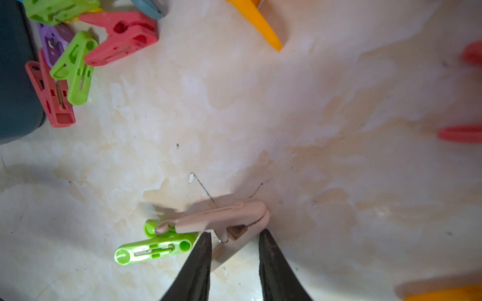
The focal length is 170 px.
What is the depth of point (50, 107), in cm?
13.8
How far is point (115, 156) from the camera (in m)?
0.14
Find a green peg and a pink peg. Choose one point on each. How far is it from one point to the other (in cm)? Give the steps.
Green peg: pixel (156, 247), depth ≈ 10.8 cm
Pink peg: pixel (221, 218), depth ≈ 9.3 cm
Offset in the image plane ≈ 4.9 cm
Depth offset = 10.8 - 9.3 = 1.5 cm
Distance = √(offset in the image plane² + depth offset²) = √(4.9² + 1.5²) = 5.1 cm
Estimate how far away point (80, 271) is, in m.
0.19
